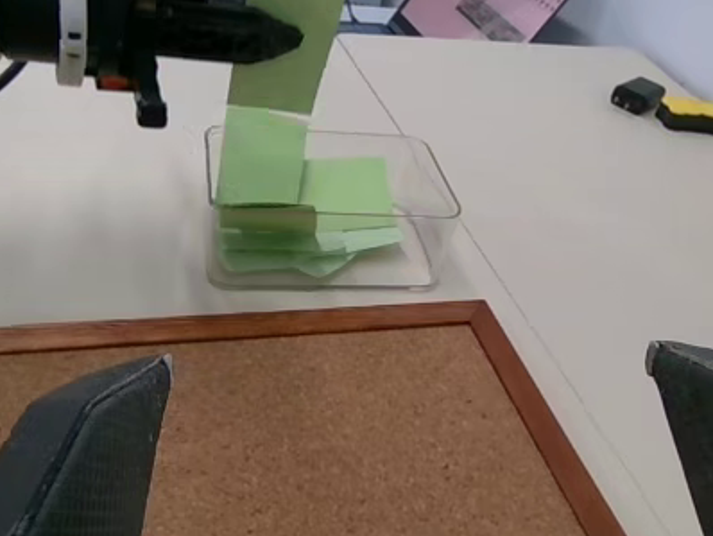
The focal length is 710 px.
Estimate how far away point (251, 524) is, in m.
0.284
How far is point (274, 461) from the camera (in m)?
0.310
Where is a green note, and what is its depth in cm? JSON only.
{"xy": [260, 158], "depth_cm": 41.9}
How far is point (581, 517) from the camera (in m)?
0.314
